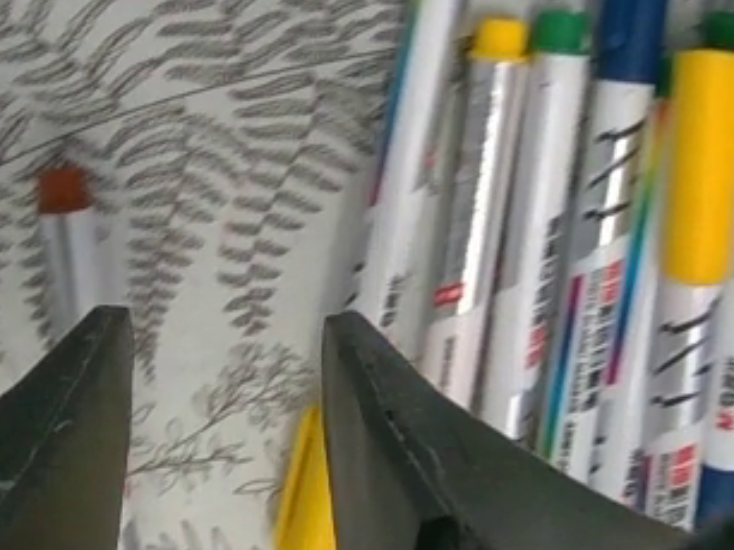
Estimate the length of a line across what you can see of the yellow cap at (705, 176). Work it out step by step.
True size ≈ 4.2 cm
Opposite edges: (698, 285), (715, 50)
Size in pixels = √((715 - 698)² + (285 - 50)²) = 236 px
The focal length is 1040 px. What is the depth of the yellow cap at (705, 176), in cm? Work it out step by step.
Depth = focal length × true size / size in pixels = 1040 × 4.2 / 236 = 18.5 cm
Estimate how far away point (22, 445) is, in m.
0.093
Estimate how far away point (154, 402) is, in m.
0.210
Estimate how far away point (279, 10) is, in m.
0.196
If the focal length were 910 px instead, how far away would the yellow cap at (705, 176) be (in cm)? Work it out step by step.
Depth = focal length × true size / size in pixels = 910 × 4.2 / 236 = 16.2 cm
